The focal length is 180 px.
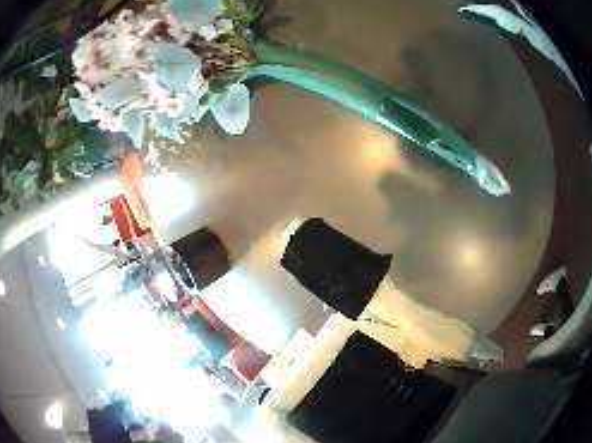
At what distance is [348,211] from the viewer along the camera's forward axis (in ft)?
0.662

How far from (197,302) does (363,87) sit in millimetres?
1268

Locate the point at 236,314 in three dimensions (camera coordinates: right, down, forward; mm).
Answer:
(-168, 267, 458)

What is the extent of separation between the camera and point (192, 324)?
3.235ft

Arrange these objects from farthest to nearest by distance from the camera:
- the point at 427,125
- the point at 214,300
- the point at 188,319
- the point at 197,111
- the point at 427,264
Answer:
the point at 188,319, the point at 214,300, the point at 197,111, the point at 427,264, the point at 427,125

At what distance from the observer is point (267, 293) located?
1.108 feet

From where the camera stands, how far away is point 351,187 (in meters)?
0.191

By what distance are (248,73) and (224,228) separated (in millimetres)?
263

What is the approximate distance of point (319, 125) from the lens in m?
0.183

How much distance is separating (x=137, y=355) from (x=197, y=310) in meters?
1.607

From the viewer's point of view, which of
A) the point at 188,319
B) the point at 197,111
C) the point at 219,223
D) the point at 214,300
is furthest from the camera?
the point at 188,319

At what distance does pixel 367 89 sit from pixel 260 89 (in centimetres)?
14.3

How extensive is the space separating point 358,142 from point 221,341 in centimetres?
131.4

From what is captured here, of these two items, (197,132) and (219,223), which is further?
(219,223)

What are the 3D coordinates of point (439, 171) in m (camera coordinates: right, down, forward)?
(0.134, -0.047, 0.139)

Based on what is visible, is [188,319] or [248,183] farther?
[188,319]

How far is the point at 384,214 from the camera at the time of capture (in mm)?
182

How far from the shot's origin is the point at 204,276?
310mm

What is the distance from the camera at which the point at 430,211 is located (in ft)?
0.512

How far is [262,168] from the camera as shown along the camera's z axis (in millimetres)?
239

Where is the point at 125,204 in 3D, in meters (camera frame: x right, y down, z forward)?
(-2.911, -0.330, 2.300)

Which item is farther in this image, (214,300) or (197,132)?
(214,300)

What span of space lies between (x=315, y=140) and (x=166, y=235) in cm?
57.8
